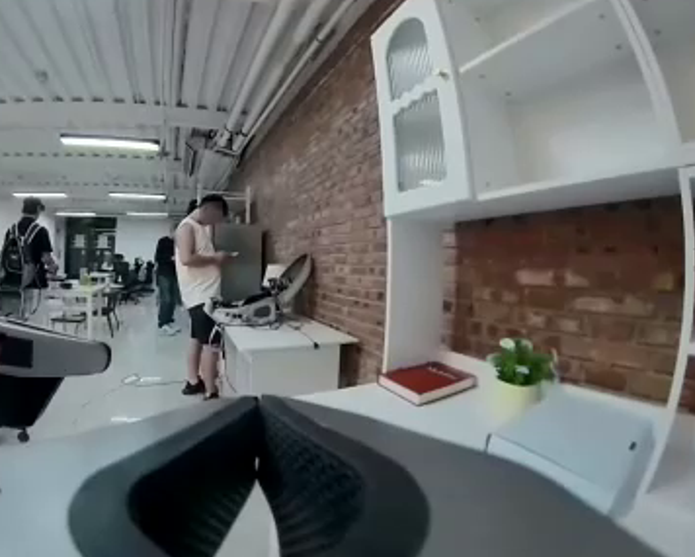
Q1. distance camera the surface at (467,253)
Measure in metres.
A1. About 1.03 m from the camera.

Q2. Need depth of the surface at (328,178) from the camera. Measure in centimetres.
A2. Maybe 180 cm.

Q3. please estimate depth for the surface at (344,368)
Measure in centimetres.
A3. About 168 cm from the camera.

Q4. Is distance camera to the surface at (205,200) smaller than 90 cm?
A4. No.

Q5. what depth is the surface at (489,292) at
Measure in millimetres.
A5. It's about 966 mm away.

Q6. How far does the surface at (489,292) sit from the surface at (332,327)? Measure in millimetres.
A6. They're about 1024 mm apart.

